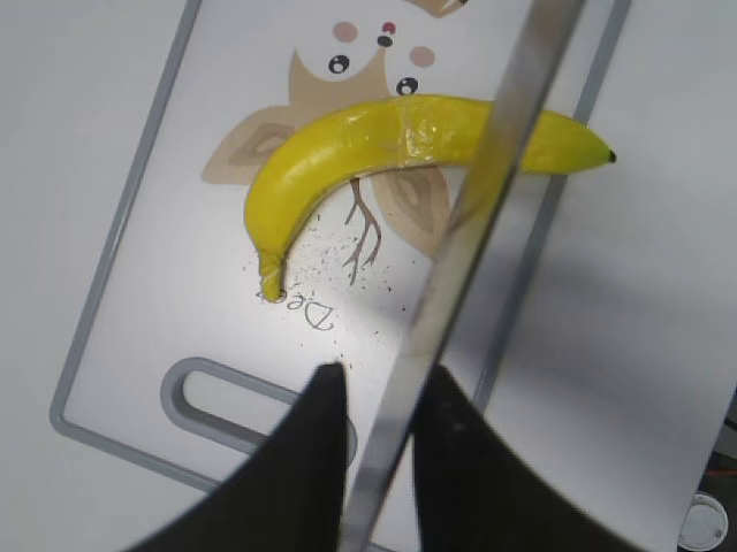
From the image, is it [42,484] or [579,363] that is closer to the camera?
[579,363]

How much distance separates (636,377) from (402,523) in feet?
0.479

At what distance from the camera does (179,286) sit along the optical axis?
31.1cm

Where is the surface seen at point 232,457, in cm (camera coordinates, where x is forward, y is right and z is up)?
(31.4, -7.7, -11.0)

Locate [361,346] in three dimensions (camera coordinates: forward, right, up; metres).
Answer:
(0.303, -0.005, -0.047)

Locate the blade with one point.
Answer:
(507, 137)

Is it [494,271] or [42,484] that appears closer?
[494,271]

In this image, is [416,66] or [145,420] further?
[145,420]

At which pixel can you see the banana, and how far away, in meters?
(344, 137), 0.266 meters

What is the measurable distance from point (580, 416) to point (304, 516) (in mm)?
265

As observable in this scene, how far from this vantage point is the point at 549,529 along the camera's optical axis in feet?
0.212

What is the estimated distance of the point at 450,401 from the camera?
0.099 m

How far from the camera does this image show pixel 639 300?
29.3cm

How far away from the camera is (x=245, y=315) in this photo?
1.010 feet

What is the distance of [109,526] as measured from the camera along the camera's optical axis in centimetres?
32.7

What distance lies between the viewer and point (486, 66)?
291 millimetres

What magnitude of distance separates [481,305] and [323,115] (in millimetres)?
130

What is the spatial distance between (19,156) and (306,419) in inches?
12.01

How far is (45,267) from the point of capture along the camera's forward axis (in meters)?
0.322
